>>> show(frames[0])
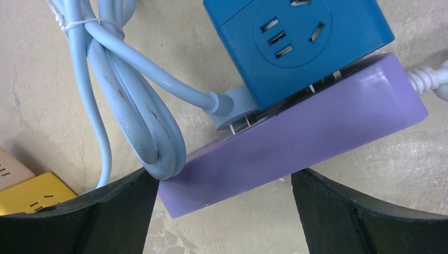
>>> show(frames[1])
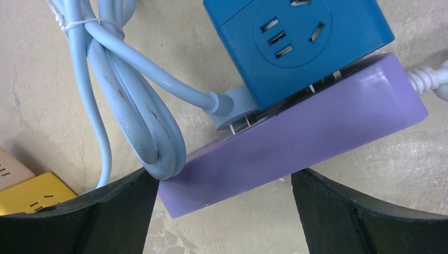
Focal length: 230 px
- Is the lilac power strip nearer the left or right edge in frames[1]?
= right
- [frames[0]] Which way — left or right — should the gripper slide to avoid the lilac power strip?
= left
